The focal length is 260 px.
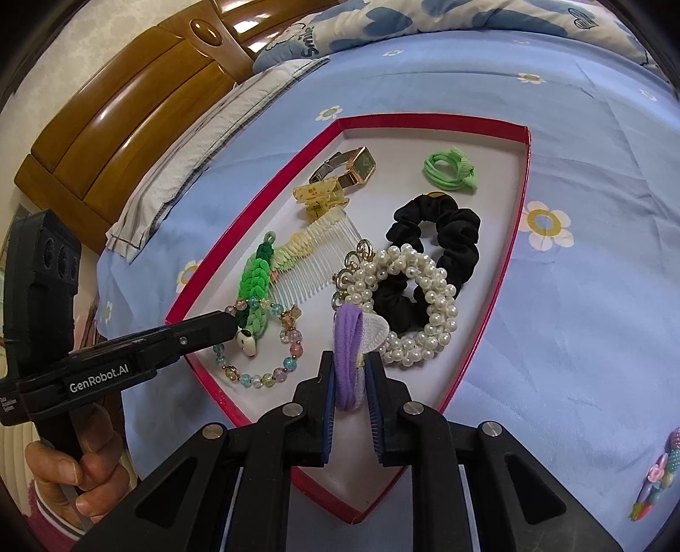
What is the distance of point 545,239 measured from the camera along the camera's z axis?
0.423 ft

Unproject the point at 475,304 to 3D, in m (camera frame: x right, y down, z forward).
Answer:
(0.072, 0.007, 0.132)

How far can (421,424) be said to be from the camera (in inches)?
2.71

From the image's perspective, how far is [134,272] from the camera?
1.185ft

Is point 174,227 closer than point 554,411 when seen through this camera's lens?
No

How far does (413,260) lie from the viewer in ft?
0.390

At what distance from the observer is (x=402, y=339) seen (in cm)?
12.7

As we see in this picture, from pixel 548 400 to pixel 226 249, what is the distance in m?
0.259

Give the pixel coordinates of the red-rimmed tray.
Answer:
(521, 178)

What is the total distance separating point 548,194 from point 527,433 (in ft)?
0.532

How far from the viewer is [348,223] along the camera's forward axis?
20.1 cm

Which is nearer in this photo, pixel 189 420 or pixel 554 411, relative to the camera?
pixel 554 411

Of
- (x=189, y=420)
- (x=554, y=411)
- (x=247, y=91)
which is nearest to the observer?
(x=554, y=411)

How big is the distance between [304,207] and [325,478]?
0.216 meters

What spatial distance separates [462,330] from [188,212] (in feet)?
1.443

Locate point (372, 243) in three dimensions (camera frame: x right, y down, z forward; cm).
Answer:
(1.9, -3.3, 18.2)

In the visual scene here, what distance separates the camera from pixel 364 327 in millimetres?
126

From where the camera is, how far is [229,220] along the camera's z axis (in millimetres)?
286

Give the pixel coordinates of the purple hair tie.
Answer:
(349, 353)
